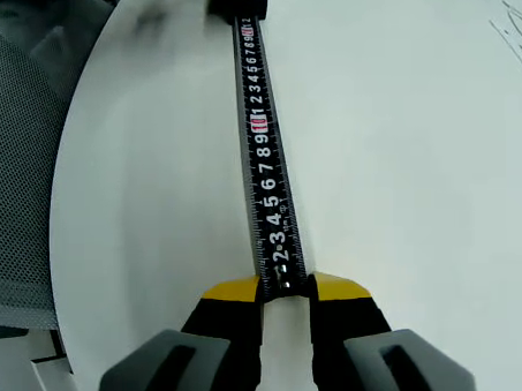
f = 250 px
What does the tape measure measure across?
0.023m.
Estimate the camera's range to the tape measure.
0.117m.
